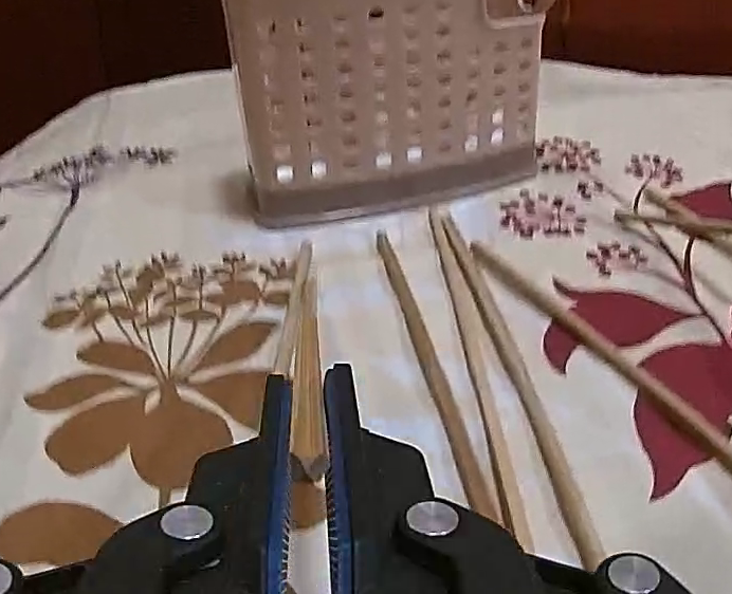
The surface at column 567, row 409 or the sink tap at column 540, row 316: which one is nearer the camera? sink tap not found
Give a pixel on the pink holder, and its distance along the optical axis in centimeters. column 385, row 94, 34.2 cm
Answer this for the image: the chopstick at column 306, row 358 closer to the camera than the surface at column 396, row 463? no
